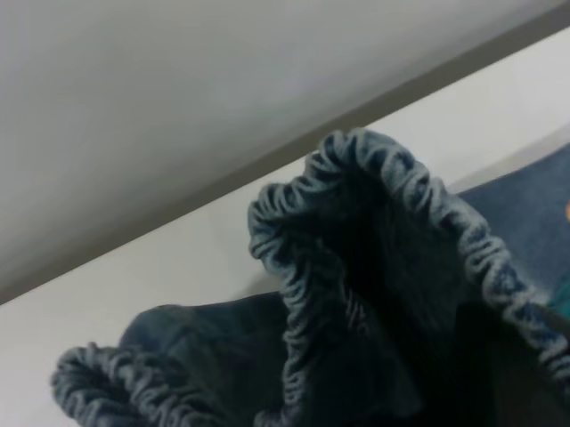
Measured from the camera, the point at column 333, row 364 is 99 millimeters away.
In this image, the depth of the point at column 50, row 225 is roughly 490 millimeters.
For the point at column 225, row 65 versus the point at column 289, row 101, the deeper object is the point at column 289, row 101.
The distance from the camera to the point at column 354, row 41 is 498 millimeters.
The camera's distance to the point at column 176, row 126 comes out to 467 millimeters.
